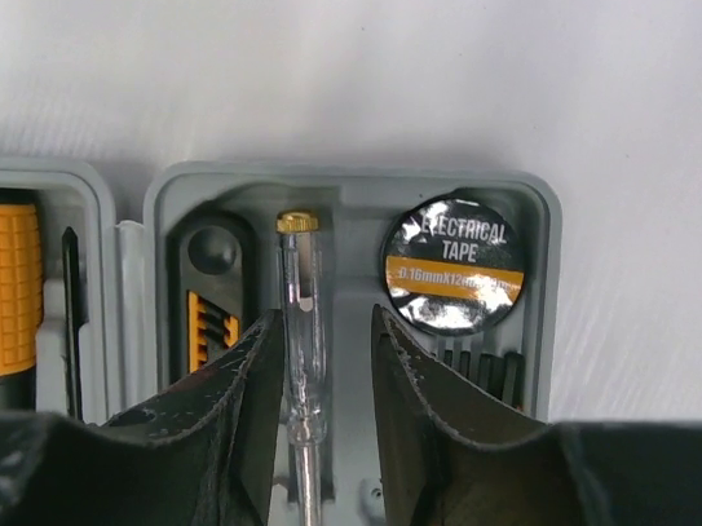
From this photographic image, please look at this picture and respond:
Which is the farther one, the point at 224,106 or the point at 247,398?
the point at 224,106

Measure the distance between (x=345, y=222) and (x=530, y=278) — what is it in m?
0.061

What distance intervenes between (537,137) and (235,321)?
11.4 centimetres

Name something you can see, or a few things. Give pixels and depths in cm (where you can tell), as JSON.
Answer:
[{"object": "tape roll", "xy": [453, 263], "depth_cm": 15.7}, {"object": "grey case", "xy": [341, 185], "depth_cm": 15.1}, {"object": "clear tester pen", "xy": [300, 299]}]

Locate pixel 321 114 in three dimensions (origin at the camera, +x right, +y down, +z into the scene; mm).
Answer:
(-10, -49, 164)

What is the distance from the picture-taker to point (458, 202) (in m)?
0.155

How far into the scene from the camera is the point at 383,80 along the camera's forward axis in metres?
0.164

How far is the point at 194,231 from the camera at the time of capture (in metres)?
0.150

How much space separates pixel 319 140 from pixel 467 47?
2.23 inches

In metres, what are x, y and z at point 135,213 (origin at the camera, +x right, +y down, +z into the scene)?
(-0.072, -0.016, 0.166)

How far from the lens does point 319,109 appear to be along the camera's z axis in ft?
0.539

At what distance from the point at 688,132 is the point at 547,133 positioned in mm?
48

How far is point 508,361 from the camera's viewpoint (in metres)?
0.162

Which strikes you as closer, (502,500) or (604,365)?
(502,500)

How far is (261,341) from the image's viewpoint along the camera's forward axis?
0.373ft

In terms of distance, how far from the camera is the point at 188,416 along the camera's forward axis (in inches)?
2.93

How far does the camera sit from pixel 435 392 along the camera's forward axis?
88 mm

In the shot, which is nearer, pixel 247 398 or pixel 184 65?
pixel 247 398
